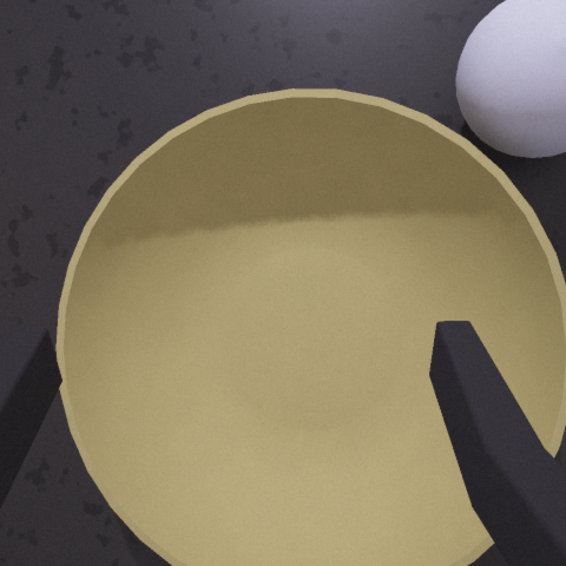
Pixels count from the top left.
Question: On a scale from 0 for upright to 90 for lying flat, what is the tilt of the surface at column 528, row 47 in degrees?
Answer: 67

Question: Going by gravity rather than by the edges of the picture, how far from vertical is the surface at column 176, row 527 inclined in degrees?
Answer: 30

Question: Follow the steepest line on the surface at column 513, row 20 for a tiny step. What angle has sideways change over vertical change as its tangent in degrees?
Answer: 53

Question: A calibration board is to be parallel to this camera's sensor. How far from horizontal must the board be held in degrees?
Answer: 9

